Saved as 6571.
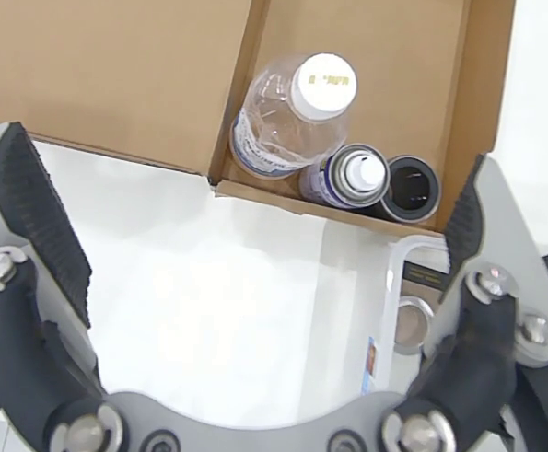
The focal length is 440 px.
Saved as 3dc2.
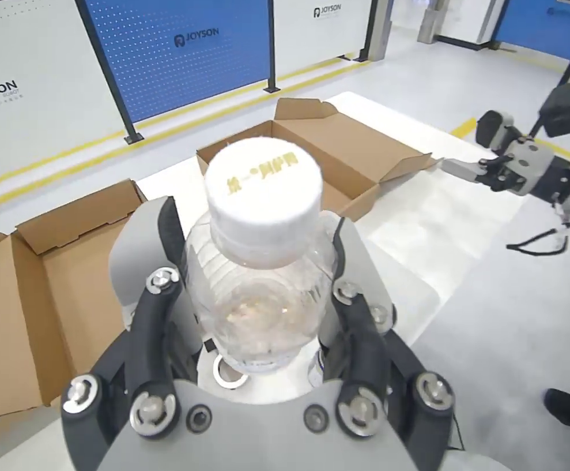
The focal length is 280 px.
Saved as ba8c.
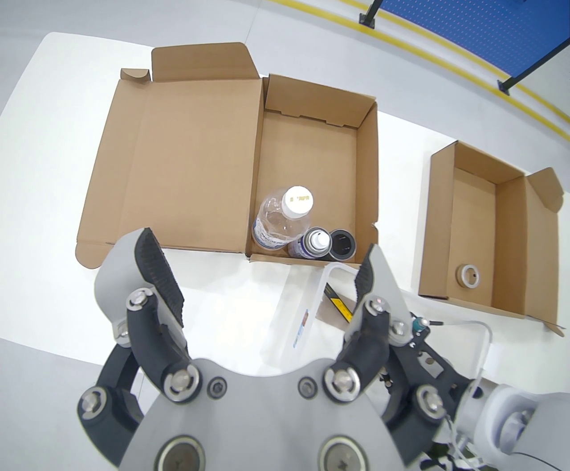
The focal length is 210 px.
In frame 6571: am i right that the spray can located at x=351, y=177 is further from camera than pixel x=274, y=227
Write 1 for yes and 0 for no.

0

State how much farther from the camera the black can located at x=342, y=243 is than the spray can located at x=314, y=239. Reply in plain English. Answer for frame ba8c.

The additional distance from the camera to the black can located at x=342, y=243, beyond the spray can located at x=314, y=239, is 4.8 centimetres.

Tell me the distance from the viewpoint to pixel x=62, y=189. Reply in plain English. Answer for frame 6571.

The picture puts pixel x=62, y=189 at a depth of 36.2 centimetres.

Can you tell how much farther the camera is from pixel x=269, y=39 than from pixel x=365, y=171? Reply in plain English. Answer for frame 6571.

The depth gap between pixel x=365, y=171 and the farther pixel x=269, y=39 is 8.5 centimetres.

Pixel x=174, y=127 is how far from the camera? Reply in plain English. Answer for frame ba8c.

Pixel x=174, y=127 appears at a camera distance of 36.2 centimetres.

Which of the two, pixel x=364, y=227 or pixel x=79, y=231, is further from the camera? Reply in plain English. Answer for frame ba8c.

Between pixel x=364, y=227 and pixel x=79, y=231, the more distant from the lens is pixel x=364, y=227.

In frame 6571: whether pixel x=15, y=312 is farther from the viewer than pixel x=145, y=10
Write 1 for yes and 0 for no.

0

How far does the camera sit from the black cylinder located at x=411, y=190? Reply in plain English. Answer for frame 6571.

The range from the camera to the black cylinder located at x=411, y=190 is 33.7 centimetres.

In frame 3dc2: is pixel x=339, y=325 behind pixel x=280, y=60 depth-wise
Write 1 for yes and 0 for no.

0

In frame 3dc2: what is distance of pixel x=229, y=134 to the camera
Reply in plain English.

The distance from the camera to pixel x=229, y=134 is 226.1 centimetres.

